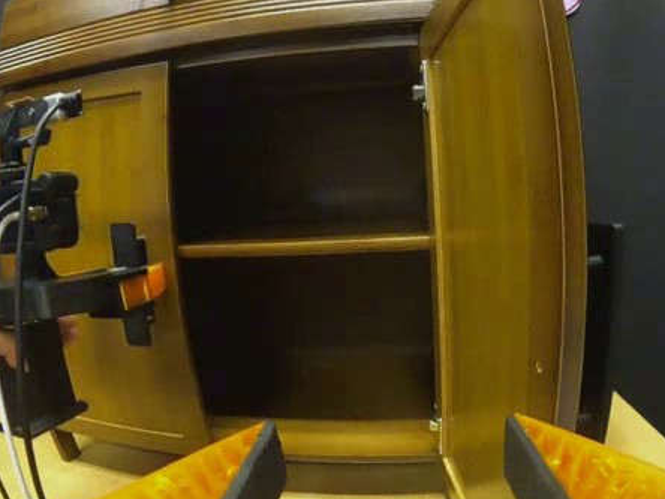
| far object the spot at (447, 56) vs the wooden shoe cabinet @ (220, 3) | the wooden shoe cabinet @ (220, 3) |
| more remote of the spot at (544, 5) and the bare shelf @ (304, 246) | the bare shelf @ (304, 246) |
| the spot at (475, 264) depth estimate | 12.0in |
